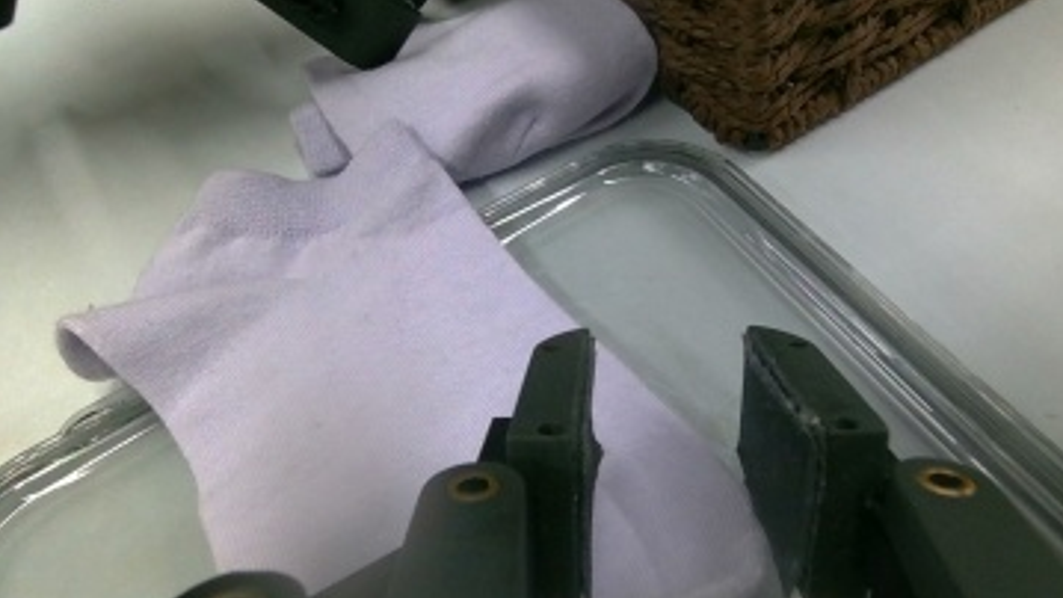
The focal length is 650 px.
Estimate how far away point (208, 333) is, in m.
0.137
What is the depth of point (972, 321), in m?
0.136
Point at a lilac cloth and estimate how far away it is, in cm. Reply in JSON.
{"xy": [510, 78], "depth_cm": 16.2}
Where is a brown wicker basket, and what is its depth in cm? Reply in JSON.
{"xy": [777, 54], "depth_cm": 14.6}
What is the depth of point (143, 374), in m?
0.131
